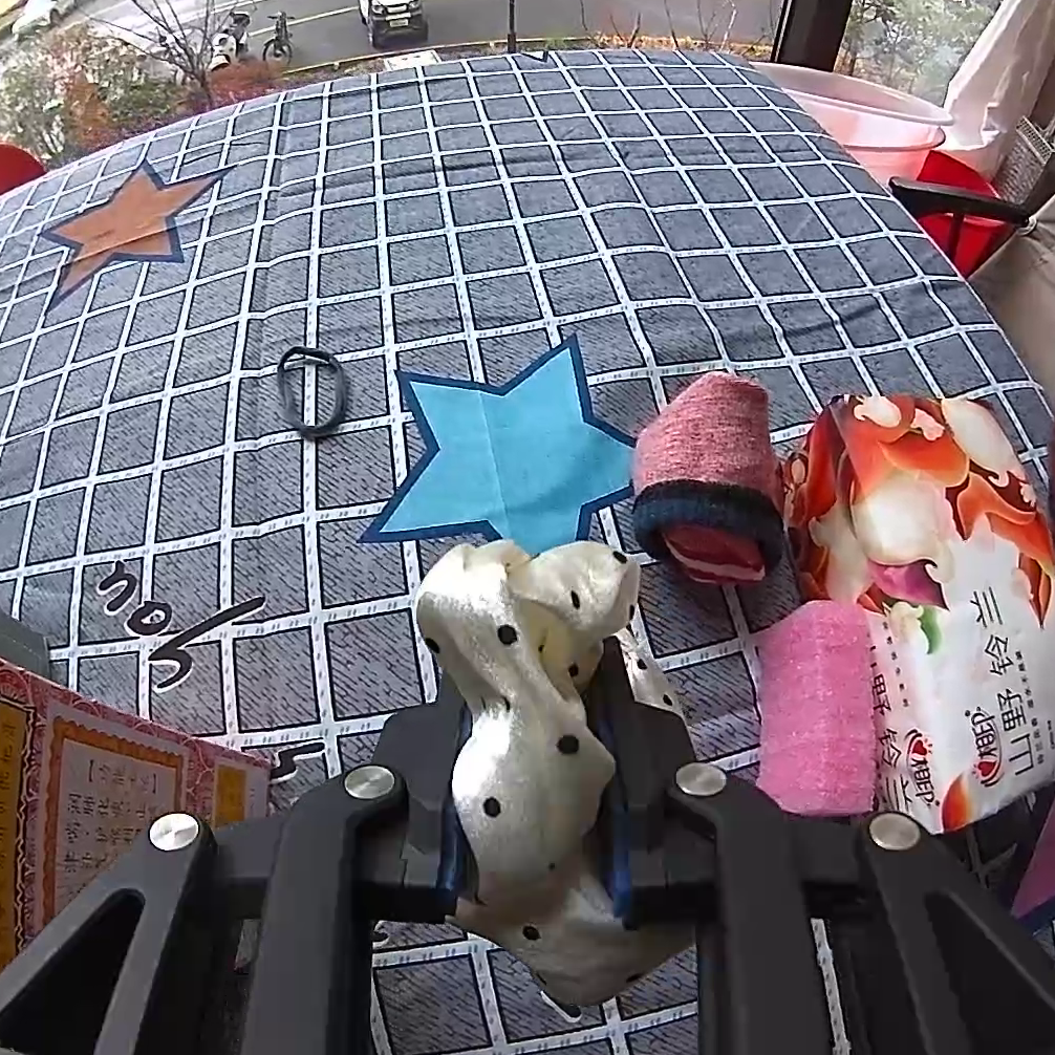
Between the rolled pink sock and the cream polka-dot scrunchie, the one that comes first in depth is the cream polka-dot scrunchie.
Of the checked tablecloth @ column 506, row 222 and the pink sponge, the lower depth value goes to the pink sponge.
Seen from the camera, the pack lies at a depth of 16.9 centimetres.
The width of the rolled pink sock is 5.3 centimetres.
